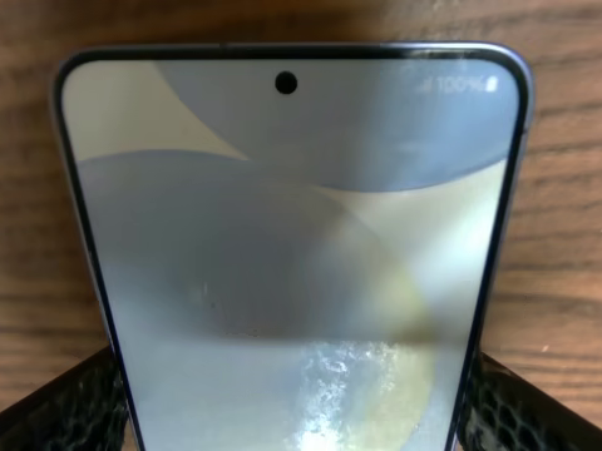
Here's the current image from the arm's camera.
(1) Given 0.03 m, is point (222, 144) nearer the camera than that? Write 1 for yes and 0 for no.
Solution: 0
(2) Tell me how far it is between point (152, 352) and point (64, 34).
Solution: 0.061 m
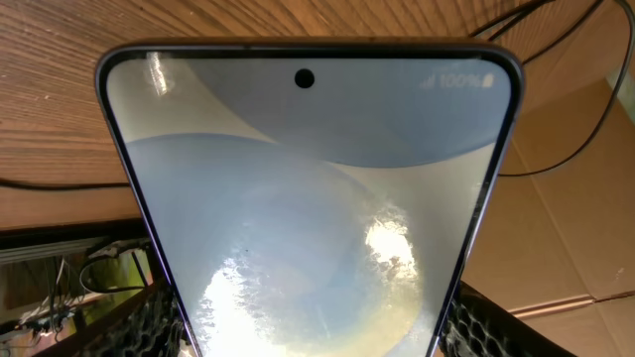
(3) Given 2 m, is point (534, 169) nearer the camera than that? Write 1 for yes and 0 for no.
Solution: 1
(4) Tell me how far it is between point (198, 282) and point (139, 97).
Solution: 0.051 m
